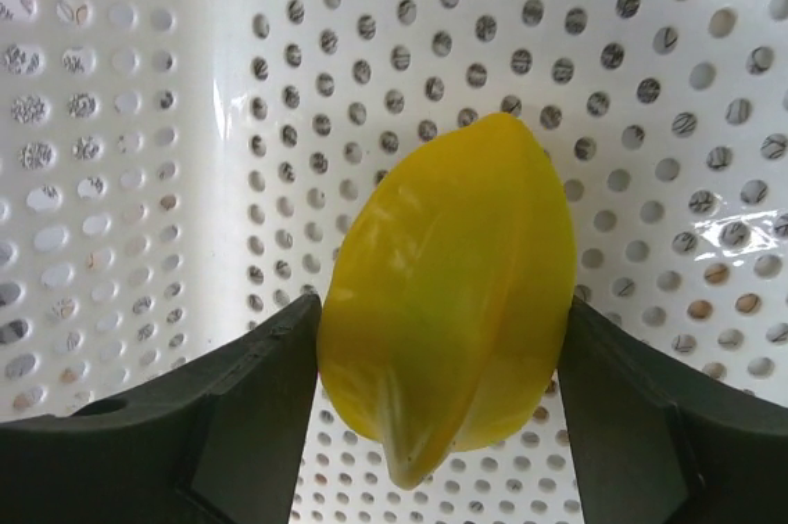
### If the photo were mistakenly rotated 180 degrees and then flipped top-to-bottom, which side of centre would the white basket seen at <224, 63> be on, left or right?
Right

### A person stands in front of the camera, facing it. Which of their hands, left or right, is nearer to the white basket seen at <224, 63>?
Right

